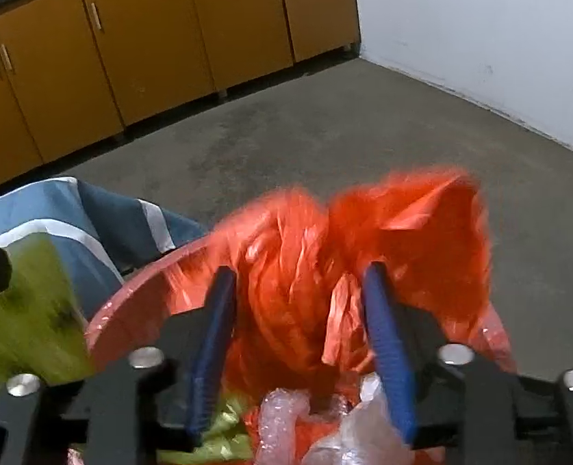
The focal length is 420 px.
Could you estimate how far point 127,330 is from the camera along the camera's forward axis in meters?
0.30

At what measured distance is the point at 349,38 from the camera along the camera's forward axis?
184.8 centimetres

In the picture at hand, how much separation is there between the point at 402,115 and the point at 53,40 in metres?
1.34

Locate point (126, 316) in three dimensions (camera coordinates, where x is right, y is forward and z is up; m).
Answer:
(-0.119, 0.298, -0.066)

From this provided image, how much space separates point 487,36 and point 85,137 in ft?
5.19

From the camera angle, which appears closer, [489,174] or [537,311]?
[537,311]

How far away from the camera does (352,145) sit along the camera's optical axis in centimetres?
136.0

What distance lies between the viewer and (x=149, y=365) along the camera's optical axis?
0.272 feet

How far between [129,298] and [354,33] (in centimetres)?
189.0

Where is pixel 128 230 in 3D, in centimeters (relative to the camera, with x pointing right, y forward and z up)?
(-24.3, 62.0, -0.2)

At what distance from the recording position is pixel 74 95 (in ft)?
4.74

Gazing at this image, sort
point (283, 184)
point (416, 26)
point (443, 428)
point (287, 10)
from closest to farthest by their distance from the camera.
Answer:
point (443, 428) → point (283, 184) → point (416, 26) → point (287, 10)

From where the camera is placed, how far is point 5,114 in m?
1.34

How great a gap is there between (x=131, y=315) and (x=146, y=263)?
0.37 metres

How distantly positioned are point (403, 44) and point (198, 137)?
0.95 meters

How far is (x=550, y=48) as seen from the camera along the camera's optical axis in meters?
1.00

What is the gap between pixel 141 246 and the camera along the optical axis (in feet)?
2.12

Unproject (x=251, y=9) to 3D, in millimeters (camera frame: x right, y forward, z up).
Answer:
(-152, 1567, 915)

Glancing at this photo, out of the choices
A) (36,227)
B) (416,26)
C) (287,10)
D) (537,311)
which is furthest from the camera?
(287,10)

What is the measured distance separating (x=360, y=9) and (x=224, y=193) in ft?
3.81

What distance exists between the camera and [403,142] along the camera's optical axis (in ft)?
4.33

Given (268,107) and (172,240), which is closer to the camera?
(172,240)

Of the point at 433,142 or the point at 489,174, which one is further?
the point at 433,142
